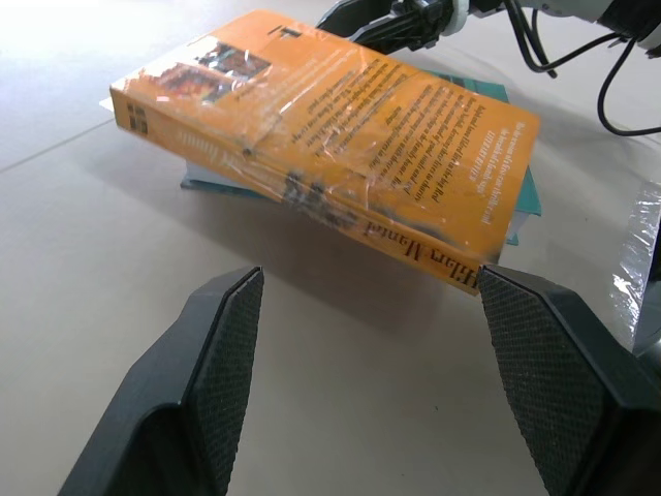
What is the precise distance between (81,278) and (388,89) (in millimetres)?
215

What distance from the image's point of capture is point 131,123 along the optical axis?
0.239 meters

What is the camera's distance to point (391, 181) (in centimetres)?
20.9

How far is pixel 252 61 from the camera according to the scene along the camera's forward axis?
0.261 metres

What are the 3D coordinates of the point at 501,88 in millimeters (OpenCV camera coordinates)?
(152, -145, 360)

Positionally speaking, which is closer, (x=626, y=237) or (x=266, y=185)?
(x=266, y=185)

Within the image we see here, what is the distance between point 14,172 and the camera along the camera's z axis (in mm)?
256

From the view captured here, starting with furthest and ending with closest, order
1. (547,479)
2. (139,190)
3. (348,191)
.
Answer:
(139,190) → (348,191) → (547,479)

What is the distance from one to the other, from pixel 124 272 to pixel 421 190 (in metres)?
0.165

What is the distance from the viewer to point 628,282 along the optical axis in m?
0.278

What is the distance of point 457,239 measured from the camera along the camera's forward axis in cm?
19.0

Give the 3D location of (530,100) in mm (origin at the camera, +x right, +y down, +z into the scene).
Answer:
(202, -151, 407)

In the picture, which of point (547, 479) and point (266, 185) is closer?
point (547, 479)

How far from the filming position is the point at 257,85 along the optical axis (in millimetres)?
245

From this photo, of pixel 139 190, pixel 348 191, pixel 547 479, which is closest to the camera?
pixel 547 479

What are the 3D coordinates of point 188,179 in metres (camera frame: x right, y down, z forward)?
(-0.094, -0.047, 0.269)

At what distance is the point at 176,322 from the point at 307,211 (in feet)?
0.465

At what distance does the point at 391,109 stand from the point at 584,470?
0.225 m

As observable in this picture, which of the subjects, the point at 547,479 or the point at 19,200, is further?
the point at 19,200

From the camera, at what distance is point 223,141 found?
0.693 feet

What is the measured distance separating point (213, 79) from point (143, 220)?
0.313ft

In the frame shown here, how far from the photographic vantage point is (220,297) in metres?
0.077

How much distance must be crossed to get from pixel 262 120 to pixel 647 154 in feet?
1.233
